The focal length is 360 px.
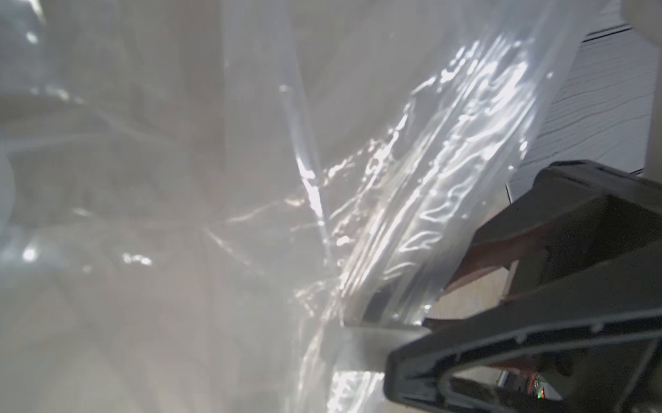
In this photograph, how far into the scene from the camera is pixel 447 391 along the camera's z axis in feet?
0.318

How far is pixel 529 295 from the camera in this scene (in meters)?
0.097

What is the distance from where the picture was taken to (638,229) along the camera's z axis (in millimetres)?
121

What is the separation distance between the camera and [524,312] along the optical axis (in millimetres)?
94

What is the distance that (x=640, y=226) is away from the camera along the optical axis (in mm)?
120

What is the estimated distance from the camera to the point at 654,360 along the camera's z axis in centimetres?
10.4

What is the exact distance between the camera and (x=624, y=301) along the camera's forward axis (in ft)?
0.295

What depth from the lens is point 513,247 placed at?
0.422ft
